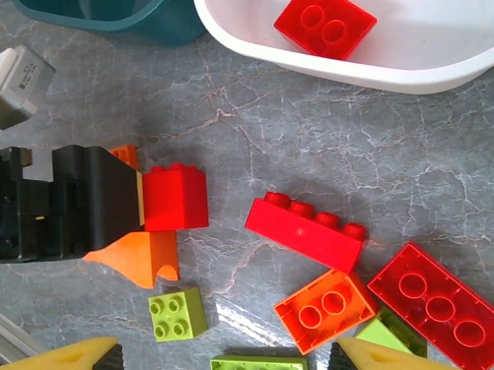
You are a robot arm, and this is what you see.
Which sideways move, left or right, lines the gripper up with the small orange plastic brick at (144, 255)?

Left

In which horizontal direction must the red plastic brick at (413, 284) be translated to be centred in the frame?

Left

